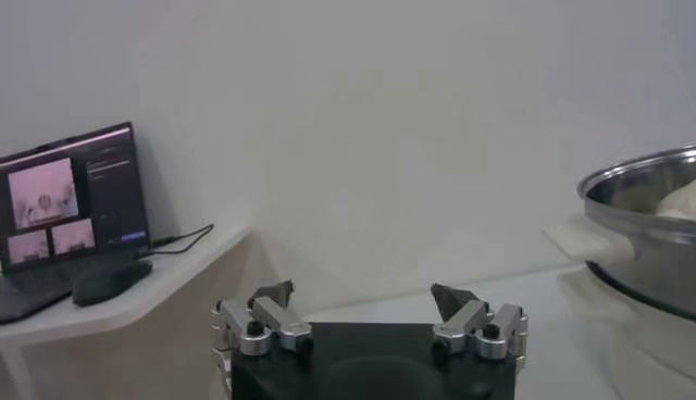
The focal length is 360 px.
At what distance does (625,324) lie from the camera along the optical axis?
30.0cm

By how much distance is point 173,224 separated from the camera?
0.73 metres

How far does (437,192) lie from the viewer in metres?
0.65

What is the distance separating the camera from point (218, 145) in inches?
27.01

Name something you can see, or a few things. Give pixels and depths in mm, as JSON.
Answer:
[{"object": "steamer", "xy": [643, 235], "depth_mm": 265}]

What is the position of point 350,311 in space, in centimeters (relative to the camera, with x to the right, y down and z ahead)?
(0.2, 21.1, 68.7)

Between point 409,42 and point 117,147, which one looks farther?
point 117,147

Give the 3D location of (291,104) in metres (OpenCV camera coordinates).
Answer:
(-0.106, -0.177, 0.656)

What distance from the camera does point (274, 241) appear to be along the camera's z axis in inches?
27.88

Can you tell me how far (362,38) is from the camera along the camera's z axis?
2.039ft

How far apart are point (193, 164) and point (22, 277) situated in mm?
366

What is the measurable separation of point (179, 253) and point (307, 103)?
1.116 ft

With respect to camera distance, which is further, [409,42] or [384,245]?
[384,245]

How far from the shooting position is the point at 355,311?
0.68 m

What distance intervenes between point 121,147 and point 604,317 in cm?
77.4

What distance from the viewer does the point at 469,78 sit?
613 millimetres

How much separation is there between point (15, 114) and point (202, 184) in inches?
16.57

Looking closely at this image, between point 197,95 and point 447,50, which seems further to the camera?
point 197,95
